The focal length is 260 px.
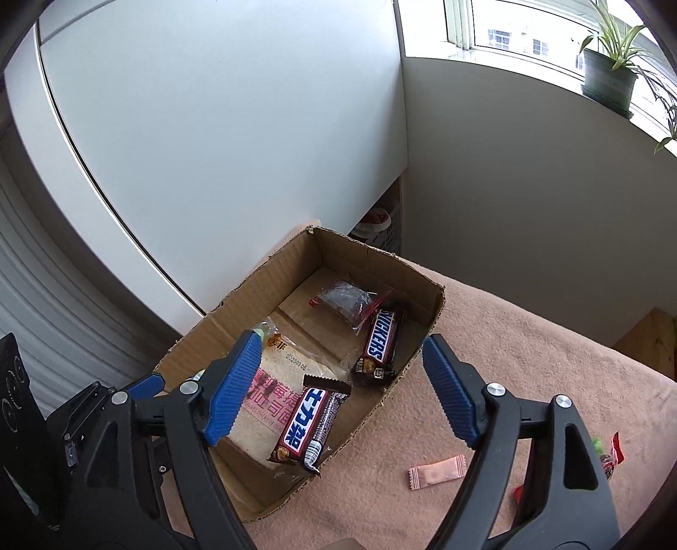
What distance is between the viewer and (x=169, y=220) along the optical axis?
229 millimetres

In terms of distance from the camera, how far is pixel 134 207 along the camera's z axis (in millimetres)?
189

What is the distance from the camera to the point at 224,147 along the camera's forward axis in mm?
252

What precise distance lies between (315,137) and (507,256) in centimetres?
64.5

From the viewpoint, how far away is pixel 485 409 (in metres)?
0.06

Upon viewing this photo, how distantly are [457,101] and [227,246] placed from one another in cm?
56.4

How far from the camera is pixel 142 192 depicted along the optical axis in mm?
191

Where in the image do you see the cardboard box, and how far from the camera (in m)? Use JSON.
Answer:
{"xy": [237, 296], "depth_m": 0.249}

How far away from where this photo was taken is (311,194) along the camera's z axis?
40.9 centimetres

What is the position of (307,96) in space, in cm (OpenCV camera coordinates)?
(-4.6, -24.5, 31.7)

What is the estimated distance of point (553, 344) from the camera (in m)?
0.20

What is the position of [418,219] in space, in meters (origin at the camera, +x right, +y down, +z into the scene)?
(0.254, -0.153, 0.803)

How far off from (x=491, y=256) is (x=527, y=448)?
671mm

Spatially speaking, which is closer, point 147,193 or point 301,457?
point 301,457

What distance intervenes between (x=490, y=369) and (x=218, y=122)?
1.247 ft

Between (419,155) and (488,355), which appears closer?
(488,355)

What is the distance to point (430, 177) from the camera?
2.191 ft

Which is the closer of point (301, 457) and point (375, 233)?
point (301, 457)
